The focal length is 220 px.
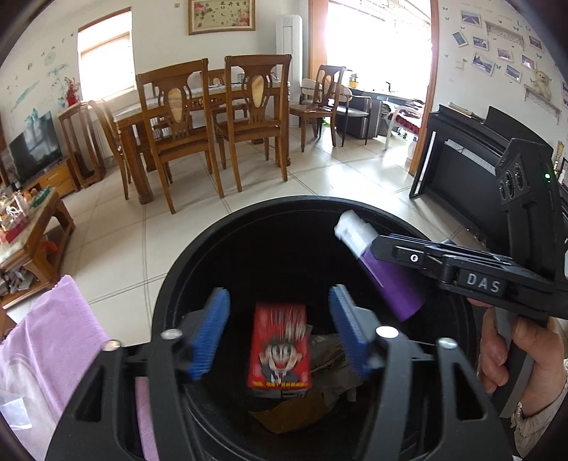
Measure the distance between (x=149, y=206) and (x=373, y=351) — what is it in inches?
69.84

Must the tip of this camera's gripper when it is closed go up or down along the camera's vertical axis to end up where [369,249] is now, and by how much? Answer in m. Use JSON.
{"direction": "up", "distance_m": 0.025}

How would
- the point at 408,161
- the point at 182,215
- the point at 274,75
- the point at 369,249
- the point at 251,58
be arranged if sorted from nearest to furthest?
the point at 369,249 → the point at 251,58 → the point at 274,75 → the point at 182,215 → the point at 408,161

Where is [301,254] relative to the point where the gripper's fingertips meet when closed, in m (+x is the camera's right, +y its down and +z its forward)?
(0.028, -0.014, 0.134)

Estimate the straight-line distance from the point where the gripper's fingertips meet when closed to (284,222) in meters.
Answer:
0.121

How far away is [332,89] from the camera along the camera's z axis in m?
1.950

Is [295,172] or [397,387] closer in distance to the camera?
[397,387]

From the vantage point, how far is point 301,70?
2.432 metres

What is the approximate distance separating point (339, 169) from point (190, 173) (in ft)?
4.483

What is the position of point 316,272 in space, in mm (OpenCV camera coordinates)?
(49, 45, 283)

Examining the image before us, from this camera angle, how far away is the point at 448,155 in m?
1.258

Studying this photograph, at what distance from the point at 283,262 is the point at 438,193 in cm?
185.1

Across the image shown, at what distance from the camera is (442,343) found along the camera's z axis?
0.057 meters

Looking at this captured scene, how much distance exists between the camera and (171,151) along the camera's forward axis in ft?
3.951

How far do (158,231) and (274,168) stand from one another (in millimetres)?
1091

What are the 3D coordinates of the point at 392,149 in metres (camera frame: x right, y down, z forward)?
(1.474, -1.148, 2.408)

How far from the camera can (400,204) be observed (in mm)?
1496

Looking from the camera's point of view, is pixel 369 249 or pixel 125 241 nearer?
pixel 369 249

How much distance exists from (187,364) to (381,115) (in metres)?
3.263

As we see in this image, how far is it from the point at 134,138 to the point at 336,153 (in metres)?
1.921

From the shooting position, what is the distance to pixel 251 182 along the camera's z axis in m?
1.671

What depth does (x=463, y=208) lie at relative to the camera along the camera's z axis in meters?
1.294

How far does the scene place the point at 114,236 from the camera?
4.054ft

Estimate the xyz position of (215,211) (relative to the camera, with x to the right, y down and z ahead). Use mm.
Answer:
(-419, -171, 1404)

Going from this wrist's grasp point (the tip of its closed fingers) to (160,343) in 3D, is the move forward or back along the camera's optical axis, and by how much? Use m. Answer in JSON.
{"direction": "back", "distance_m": 0.067}

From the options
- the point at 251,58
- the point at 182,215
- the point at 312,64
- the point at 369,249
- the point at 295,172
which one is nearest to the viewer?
the point at 369,249

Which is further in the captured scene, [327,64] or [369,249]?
[327,64]
